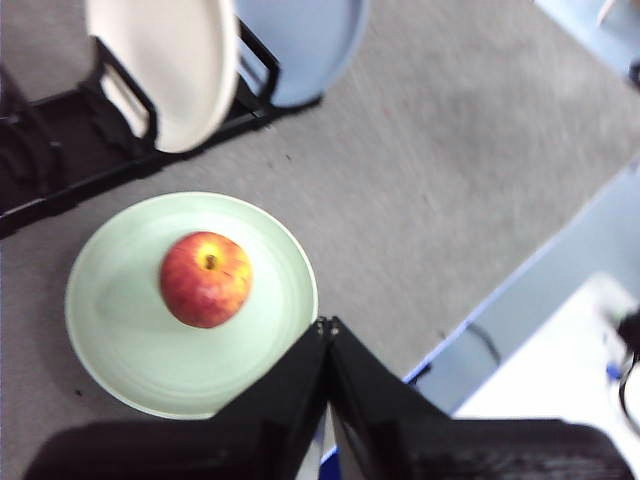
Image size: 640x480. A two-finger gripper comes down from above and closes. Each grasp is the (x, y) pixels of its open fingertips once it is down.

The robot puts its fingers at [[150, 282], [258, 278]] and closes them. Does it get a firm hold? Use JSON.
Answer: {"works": true}

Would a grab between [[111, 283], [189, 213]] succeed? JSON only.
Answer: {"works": false, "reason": "misses"}

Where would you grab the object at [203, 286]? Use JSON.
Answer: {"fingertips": [[146, 280], [261, 284]]}

